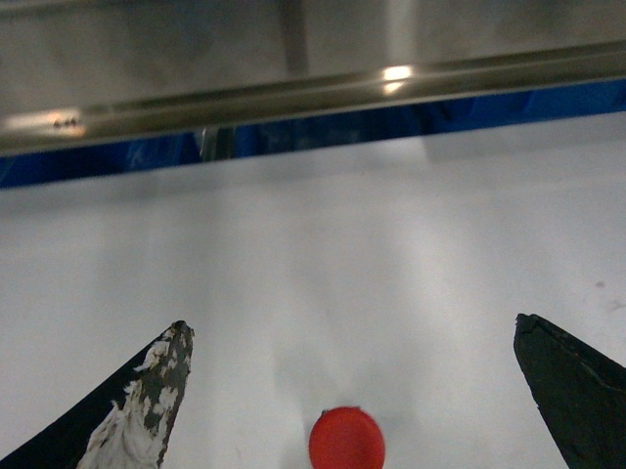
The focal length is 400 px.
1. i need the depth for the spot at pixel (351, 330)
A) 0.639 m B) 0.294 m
B)
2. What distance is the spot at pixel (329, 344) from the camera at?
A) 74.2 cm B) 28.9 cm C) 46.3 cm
B)
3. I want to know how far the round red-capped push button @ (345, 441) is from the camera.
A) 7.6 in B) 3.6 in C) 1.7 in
A)
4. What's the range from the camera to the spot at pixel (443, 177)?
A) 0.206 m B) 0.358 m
B)
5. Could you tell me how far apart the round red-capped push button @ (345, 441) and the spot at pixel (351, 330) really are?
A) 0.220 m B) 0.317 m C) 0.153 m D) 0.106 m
D)
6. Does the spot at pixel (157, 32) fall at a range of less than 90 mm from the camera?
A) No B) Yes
A)
